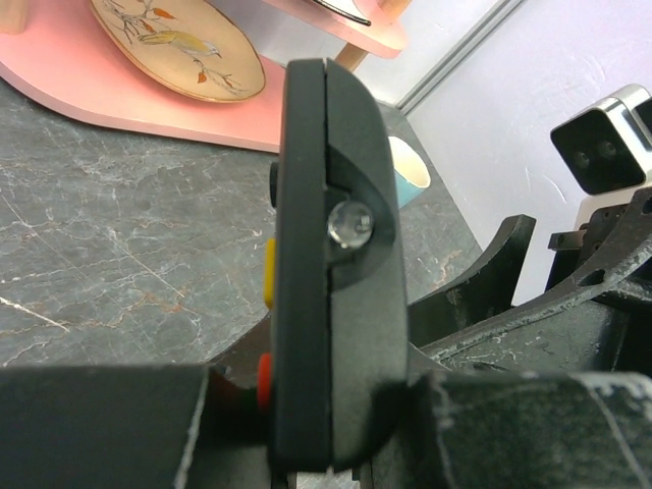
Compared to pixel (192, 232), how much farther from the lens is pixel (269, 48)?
11.3 in
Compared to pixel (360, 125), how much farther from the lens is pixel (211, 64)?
15.9 in
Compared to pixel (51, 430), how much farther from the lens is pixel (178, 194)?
14.3 in
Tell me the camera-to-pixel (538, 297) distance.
5.4 in
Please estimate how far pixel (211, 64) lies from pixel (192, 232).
8.8 in
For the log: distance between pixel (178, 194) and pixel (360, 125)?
14.4 in
